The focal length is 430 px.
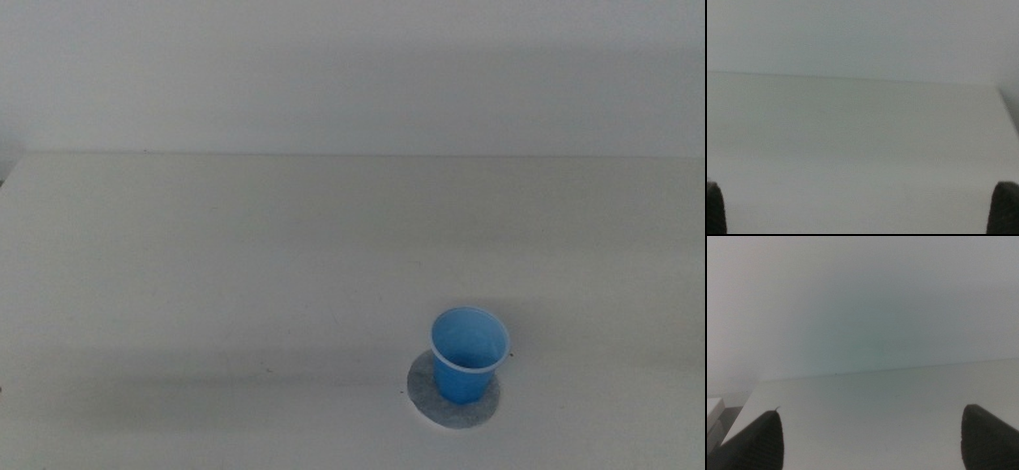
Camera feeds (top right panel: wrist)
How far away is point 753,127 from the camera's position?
1.813 ft

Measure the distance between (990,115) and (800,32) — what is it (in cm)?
29.2

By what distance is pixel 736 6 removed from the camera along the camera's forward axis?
1.957ft

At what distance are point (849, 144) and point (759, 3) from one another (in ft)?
0.791

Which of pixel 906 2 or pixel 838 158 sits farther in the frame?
pixel 906 2

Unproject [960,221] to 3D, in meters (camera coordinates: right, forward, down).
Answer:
(0.096, 0.442, 0.104)

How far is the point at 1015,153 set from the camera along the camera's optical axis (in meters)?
0.544

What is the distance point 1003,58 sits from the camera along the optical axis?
25.60 inches

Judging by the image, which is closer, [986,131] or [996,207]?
[996,207]

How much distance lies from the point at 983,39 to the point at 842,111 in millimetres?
229

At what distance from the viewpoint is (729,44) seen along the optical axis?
0.631 m

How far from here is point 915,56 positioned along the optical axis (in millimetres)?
647

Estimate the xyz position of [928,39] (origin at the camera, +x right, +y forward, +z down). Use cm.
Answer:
(9.5, 63.2, -11.2)

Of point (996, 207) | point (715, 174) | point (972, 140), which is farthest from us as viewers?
point (972, 140)

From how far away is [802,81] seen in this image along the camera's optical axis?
655 millimetres

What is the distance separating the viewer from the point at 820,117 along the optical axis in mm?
580

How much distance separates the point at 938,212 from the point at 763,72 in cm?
35.3

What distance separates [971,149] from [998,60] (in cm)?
17.8

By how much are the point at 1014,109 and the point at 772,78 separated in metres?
0.383

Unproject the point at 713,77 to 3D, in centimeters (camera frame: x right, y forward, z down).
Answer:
(-23.3, 65.6, -6.2)

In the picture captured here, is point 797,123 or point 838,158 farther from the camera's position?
point 797,123

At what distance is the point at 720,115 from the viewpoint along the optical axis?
0.572m

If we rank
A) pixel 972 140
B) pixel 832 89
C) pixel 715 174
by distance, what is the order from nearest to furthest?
pixel 715 174
pixel 972 140
pixel 832 89
